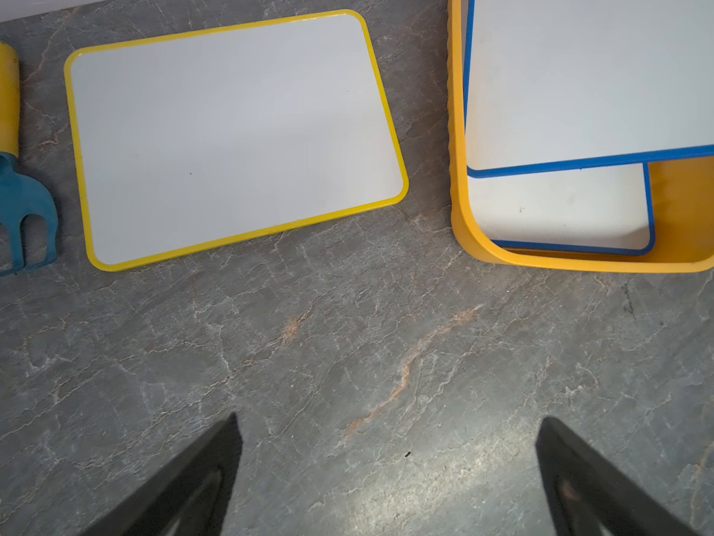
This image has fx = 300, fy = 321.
Query: How far back is the yellow-rimmed whiteboard at x=232, y=138 relative to the yellow-orange storage box at x=601, y=265, as seen by the camera? (Unit: centimetres)
Result: 8.1 centimeters
Query: How far away does the point at x=574, y=405 sit from the point where this was shot? (Unit: centimetres)
Result: 28.1 centimeters
Query: What's the distance to the point at x=239, y=424 from the camera position? (Unit: centimetres)
Result: 27.5 centimeters
Query: So how far away from us is the point at x=71, y=519 in this picture? (Unit: centimetres)
Result: 26.4 centimeters
Query: Quick sanity check: the point at x=232, y=234 more than 70 centimeters out from the camera? True or false?
Result: false
Query: Give the depth of the point at x=39, y=419 relative to the camera. (Unit: centimetres)
Result: 27.4 centimeters
Query: Please report the distance between the lens and the point at x=569, y=122. (Unit: centimetres)
Result: 22.0 centimeters
Query: Compute the depth of the point at x=172, y=57 in camera coordinates. (Unit: centimetres)
Result: 32.0 centimeters
